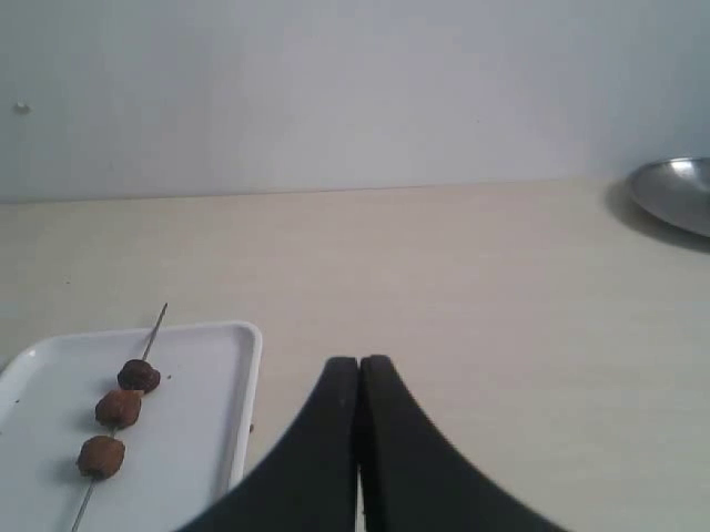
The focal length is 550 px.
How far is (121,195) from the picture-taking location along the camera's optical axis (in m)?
0.713

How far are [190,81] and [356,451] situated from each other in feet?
1.975

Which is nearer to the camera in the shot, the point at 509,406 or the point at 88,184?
the point at 509,406

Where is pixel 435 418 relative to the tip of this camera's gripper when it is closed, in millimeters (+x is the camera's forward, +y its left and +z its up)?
(236, -51, -80)

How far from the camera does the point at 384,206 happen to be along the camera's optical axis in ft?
2.093

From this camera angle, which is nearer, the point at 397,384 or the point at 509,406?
the point at 397,384

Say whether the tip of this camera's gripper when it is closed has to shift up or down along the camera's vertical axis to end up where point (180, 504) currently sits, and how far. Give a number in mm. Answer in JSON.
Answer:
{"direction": "down", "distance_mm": 113}

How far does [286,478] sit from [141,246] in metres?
0.566

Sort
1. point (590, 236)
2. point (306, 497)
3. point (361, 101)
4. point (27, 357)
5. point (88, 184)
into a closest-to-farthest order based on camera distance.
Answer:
point (306, 497) → point (27, 357) → point (590, 236) → point (361, 101) → point (88, 184)

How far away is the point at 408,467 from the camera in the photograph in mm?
75

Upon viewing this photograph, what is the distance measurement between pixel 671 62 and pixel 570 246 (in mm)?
231

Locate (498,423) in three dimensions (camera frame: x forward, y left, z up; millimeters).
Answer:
(350, -92, -115)

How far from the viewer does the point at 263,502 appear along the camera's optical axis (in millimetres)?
66

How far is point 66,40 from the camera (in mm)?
610

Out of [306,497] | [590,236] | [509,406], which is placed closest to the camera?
[306,497]

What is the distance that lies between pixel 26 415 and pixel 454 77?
0.502 metres

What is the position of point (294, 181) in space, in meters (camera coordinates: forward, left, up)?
(0.686, 0.075, 0.079)

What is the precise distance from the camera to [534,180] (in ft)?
2.182

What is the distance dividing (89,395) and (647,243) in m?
0.501

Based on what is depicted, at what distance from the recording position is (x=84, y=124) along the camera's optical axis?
66.3 cm

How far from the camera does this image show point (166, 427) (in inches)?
14.29

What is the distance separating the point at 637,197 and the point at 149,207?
0.556m

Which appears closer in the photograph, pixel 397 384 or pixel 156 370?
pixel 397 384

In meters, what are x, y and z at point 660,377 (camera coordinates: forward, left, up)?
(0.378, -0.210, -0.091)

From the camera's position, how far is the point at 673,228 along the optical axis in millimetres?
550

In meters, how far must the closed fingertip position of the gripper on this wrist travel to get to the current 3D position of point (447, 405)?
0.264

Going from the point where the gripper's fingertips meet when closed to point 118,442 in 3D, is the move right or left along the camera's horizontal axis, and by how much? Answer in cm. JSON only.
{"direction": "left", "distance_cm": 14.3}
